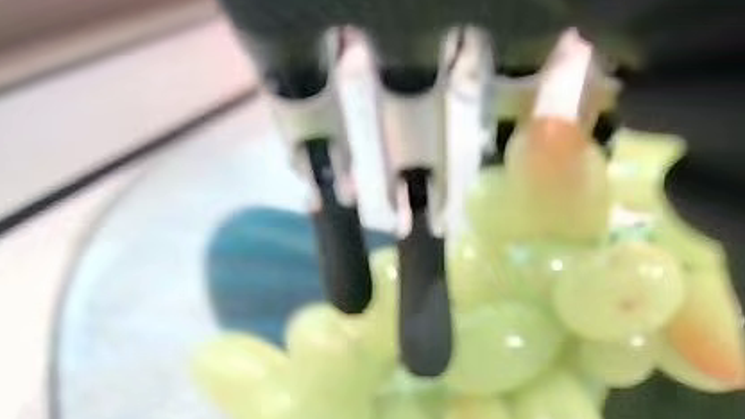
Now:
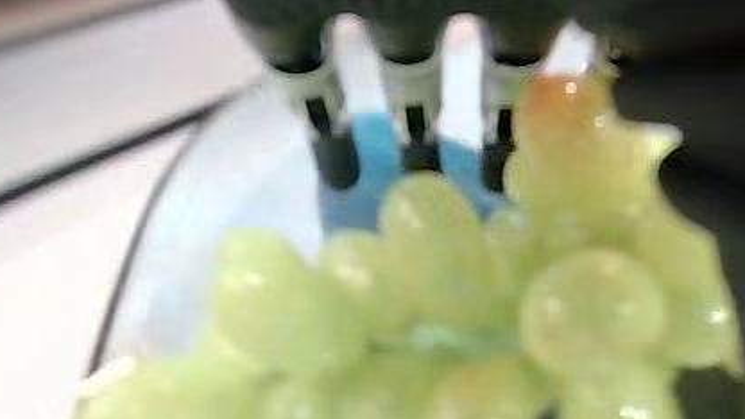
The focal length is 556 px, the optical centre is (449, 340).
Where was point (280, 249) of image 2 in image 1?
[311, 358]
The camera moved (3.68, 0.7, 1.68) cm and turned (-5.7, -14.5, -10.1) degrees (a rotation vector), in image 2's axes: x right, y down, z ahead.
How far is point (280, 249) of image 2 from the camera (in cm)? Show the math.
Match in image 1: (311, 358)
Lens distortion: small
Without the rotation = (311, 358) rotated by (5.7, 14.5, 10.1) degrees = (457, 291)
Shift in x = 457 - 280 = 177 px
Pixels from centre = 457 - 449 = 8 px
Depth = (focal length · move right - pixels from centre · move ahead) / shift = (556 · 3.68 - 8 · 1.68) / 177 = (2046.08 - 13.44) / 177 = 2032.64 / 177 = 11.5 cm
